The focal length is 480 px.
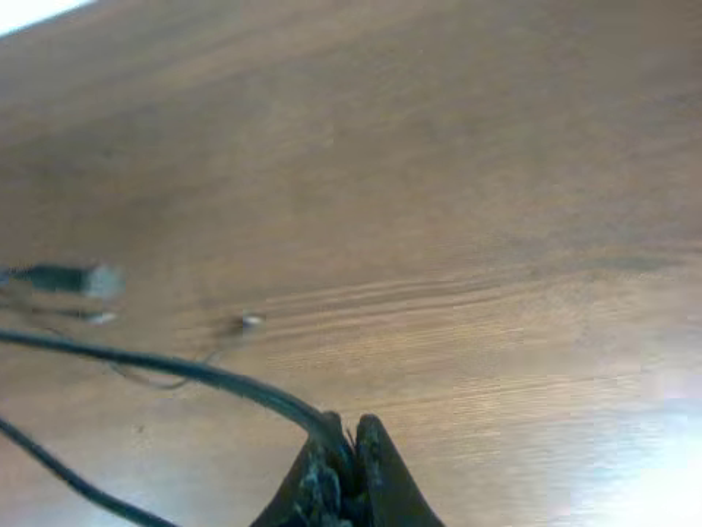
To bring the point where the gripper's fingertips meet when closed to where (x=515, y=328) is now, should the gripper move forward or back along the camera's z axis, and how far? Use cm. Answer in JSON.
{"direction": "forward", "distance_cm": 28.4}

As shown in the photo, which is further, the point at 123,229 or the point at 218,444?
the point at 123,229

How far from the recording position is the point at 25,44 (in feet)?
1.84

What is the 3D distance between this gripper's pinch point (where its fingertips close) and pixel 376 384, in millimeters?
312

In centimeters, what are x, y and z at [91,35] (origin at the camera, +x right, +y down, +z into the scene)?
(-29.6, -25.9, 53.8)

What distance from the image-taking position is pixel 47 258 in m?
0.50

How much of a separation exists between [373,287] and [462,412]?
0.12m

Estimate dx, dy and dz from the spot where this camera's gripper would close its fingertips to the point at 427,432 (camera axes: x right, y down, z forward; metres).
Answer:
(0.061, 0.102, 0.288)

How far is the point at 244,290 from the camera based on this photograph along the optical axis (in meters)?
0.44

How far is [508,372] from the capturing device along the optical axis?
1.230 ft

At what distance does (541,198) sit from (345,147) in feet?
0.58

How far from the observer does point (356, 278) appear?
0.42 metres

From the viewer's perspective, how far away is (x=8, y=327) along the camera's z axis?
0.50 m

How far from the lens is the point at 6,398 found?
48.6cm

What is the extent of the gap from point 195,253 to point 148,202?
7.9 cm

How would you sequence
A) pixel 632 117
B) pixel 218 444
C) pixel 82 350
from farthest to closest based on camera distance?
pixel 82 350
pixel 218 444
pixel 632 117

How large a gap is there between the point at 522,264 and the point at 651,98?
17.1 cm

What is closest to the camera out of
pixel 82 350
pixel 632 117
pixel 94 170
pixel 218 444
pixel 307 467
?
pixel 307 467

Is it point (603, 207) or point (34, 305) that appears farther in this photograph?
point (34, 305)

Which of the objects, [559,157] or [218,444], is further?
[218,444]

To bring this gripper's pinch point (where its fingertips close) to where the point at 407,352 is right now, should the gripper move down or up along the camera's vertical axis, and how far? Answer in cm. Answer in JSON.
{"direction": "down", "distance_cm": 3.9}

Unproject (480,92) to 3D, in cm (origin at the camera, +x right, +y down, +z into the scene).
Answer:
(11.5, -15.1, 41.7)

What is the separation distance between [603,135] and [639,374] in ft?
0.63

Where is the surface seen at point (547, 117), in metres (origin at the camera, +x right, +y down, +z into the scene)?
(0.167, -0.124, 0.399)

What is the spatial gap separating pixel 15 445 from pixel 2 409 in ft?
0.13

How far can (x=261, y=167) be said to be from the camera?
0.46 m

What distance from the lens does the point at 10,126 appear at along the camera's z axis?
1.788ft
